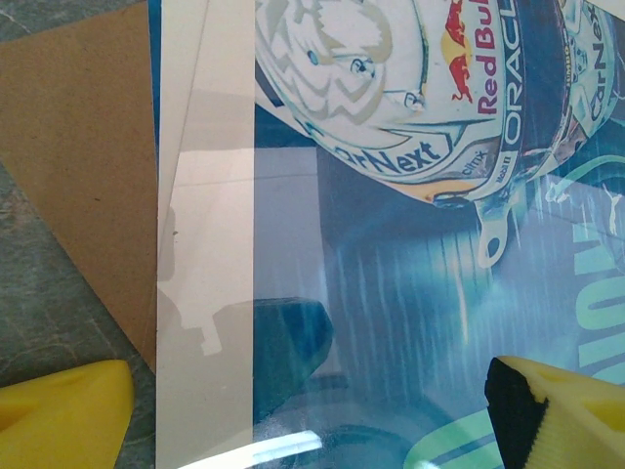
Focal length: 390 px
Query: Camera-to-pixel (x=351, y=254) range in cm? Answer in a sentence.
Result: In this image, the depth of pixel (x=351, y=254) is roughly 12.3 centimeters.
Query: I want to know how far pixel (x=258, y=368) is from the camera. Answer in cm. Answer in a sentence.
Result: From the viewpoint of this photo, pixel (x=258, y=368) is 10.8 centimeters away.
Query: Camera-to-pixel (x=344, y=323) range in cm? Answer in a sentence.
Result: Measured from the camera, pixel (x=344, y=323) is 12.1 centimeters away.
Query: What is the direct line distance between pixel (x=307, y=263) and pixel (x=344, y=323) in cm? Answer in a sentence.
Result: Taking depth into account, pixel (x=307, y=263) and pixel (x=344, y=323) are 2.3 centimeters apart.
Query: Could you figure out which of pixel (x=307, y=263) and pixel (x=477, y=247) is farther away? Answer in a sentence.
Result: Between pixel (x=307, y=263) and pixel (x=477, y=247), the greater distance from the camera belongs to pixel (x=477, y=247).
